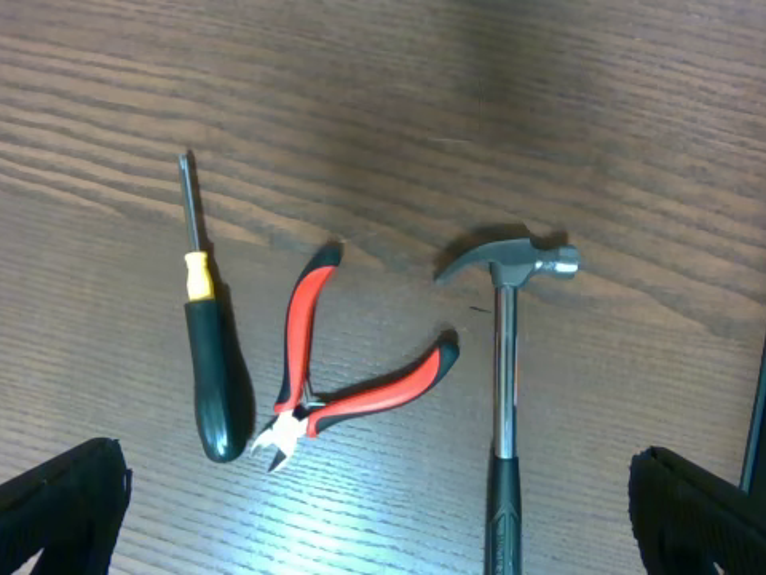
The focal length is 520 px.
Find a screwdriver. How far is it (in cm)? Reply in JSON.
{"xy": [222, 428], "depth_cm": 23.7}
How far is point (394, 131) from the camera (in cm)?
26.0
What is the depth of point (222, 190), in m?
0.261
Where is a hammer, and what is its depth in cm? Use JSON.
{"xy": [516, 261], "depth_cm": 24.4}
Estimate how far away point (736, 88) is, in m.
0.256
